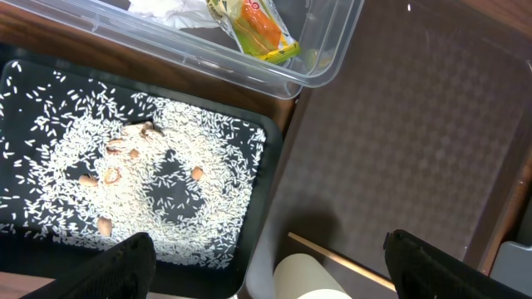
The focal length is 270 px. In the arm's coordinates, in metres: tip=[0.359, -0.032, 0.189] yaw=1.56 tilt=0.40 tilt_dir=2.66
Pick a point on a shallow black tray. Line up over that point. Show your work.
Shallow black tray: at (34, 257)
Spot straight below the gripper: (231, 162)
Gap right in the image ≈ -0.187 m
Gap up in the image ≈ -0.088 m
Image right, in the arm's axes = (cos(yaw), sin(yaw)) = (cos(1.56), sin(1.56)) = (0.011, 1.000)
Image up, in the arm's axes = (-sin(yaw), cos(yaw)) = (-1.000, 0.011)
Move = gap right * image right + gap up * image up = -0.187 * (0.011, 1.000) + (-0.088) * (-1.000, 0.011) = (0.086, -0.188) m
Target = tip + move = (0.359, -0.032) + (0.086, -0.188) = (0.445, -0.220) m
Distance to move = sqrt(0.086^2 + (-0.188)^2) = 0.207 m
Lined up to begin with (within 0.02 m)? 0.207 >= 0.02, so no
